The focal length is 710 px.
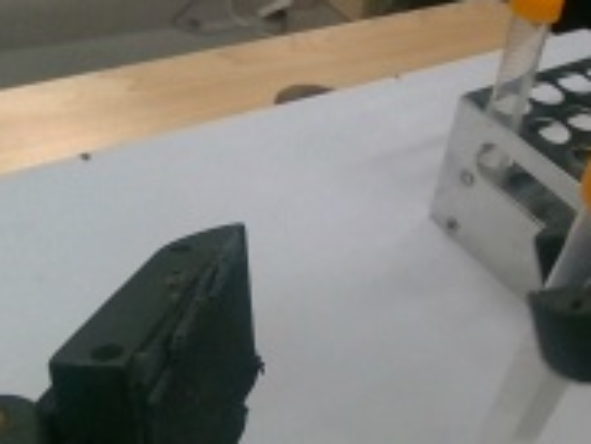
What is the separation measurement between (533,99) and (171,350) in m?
0.277

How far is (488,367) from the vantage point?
0.291 metres

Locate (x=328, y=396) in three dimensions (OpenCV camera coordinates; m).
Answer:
(0.014, 0.069, 0.277)

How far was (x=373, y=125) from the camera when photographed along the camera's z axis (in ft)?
1.372

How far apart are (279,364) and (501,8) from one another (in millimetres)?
443

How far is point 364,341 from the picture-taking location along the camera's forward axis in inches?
11.74

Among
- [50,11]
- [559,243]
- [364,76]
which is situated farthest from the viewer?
[50,11]

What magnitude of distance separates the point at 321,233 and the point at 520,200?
0.319 ft

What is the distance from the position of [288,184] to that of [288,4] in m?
1.756

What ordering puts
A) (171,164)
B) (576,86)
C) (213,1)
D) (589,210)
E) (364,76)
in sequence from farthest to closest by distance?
(213,1) > (364,76) > (171,164) > (576,86) > (589,210)

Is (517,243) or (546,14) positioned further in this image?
(517,243)

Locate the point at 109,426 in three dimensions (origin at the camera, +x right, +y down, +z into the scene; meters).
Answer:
(-0.018, 0.020, 0.072)

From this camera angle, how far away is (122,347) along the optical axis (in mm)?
72

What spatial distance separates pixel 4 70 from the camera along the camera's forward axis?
5.462 feet

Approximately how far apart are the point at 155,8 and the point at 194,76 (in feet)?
5.162

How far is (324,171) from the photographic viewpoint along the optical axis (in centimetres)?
38.3

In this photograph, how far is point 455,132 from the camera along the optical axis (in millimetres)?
323

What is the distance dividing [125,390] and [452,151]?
0.912 ft

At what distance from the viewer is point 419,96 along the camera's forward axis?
0.449 m

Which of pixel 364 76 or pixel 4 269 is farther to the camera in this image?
pixel 364 76

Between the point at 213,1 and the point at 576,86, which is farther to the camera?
the point at 213,1

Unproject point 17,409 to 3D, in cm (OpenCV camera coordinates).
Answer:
(-2.6, 1.8, 7.2)

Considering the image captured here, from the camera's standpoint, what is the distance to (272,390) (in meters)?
0.277
